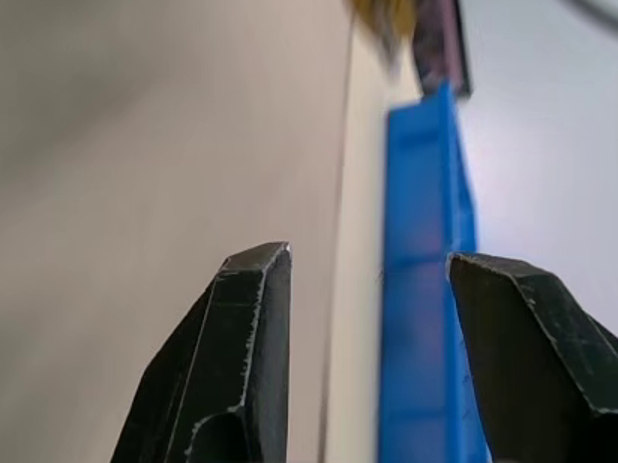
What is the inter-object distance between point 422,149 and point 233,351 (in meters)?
0.437

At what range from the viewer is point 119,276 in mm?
148

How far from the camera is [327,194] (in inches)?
13.19

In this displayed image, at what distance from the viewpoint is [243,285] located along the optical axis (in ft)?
0.252

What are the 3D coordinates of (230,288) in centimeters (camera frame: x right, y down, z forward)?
(-1.0, 0.7, 7.7)

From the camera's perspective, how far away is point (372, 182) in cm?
45.4

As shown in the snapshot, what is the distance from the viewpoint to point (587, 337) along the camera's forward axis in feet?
0.217

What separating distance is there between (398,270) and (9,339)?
1.127ft

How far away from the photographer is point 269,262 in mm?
85

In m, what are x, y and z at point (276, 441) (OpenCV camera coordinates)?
(-0.004, 0.026, 0.073)

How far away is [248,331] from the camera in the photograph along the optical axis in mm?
70

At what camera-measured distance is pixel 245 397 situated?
0.204 ft

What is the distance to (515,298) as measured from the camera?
7.5cm

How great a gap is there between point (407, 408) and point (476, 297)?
1.014 ft

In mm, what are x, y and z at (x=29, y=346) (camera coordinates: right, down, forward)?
(-55, 23, 117)
